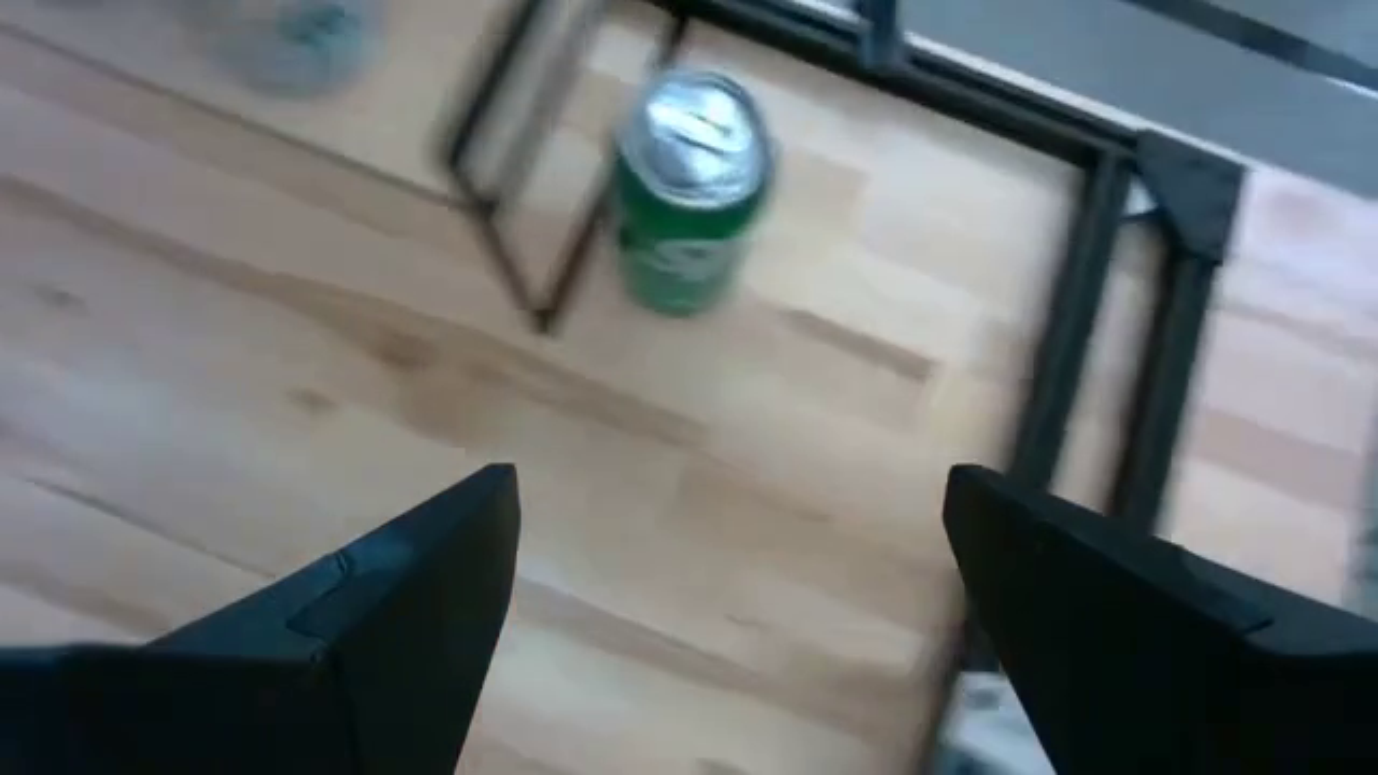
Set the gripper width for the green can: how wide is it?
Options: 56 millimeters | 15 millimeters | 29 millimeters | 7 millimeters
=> 56 millimeters
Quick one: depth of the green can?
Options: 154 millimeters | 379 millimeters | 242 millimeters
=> 242 millimeters
